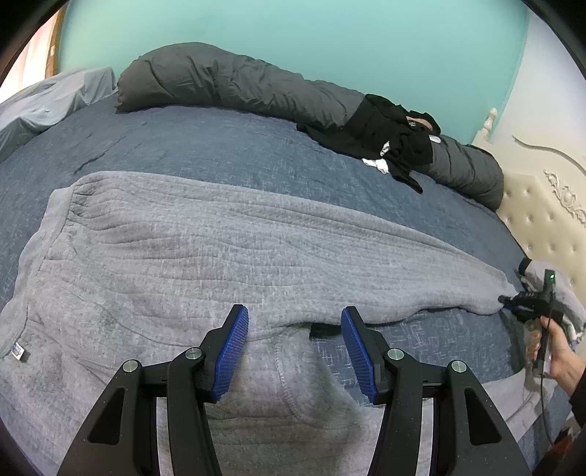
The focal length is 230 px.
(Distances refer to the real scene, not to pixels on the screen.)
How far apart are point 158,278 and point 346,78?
3.587ft

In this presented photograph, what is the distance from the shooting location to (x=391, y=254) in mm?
307

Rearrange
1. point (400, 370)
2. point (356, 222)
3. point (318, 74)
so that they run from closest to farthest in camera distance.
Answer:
1. point (400, 370)
2. point (356, 222)
3. point (318, 74)

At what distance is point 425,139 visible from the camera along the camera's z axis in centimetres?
69.8

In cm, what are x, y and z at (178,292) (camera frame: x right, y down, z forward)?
(-9.0, 3.4, 15.9)

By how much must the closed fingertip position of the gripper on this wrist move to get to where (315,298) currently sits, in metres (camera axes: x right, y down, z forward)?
(0.019, 0.006, 0.055)

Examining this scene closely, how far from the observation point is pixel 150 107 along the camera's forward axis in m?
0.492

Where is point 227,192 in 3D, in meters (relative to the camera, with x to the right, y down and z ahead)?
(-0.083, -0.072, 0.269)

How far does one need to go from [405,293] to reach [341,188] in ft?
0.829

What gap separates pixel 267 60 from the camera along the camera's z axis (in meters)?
0.733

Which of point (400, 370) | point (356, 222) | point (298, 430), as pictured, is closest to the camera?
point (400, 370)

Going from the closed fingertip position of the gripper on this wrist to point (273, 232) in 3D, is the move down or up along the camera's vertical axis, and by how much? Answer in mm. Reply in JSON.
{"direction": "up", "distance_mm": 53}

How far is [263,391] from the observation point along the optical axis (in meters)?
0.127

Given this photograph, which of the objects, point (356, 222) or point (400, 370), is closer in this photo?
point (400, 370)

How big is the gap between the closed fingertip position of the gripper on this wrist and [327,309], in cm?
5.6

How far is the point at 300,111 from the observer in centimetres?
61.8

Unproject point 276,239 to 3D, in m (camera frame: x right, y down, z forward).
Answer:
(-0.018, -0.010, 0.235)

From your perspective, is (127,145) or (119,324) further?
(127,145)

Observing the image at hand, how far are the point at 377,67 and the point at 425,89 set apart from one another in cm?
29.0

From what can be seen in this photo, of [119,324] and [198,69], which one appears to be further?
[198,69]

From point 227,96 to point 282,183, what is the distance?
441 millimetres

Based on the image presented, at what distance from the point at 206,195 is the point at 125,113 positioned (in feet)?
1.844

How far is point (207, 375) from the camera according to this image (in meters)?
0.067

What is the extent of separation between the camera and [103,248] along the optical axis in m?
0.166

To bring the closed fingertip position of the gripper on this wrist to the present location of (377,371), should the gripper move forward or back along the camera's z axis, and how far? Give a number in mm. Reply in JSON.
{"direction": "back", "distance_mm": 62}

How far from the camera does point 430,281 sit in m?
0.294

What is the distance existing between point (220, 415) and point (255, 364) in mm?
44
